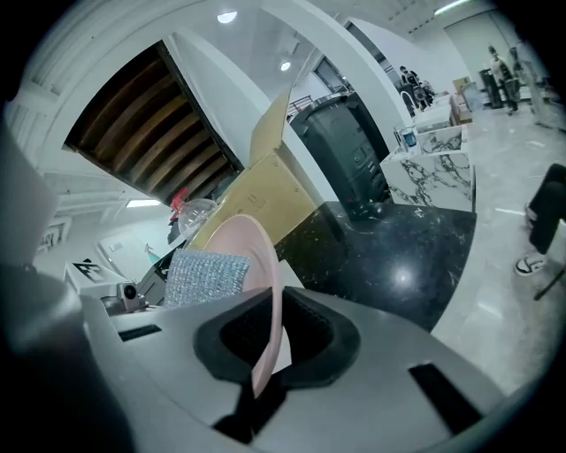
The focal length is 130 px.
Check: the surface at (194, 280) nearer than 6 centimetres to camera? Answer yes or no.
no
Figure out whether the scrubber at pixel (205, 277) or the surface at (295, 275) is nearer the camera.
the scrubber at pixel (205, 277)
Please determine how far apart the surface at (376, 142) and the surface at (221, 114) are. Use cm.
approx. 158 centimetres
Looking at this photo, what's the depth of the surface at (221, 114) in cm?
approx. 114 centimetres
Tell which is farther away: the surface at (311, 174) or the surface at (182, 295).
the surface at (311, 174)
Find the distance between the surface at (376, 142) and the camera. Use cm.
approx. 93 centimetres
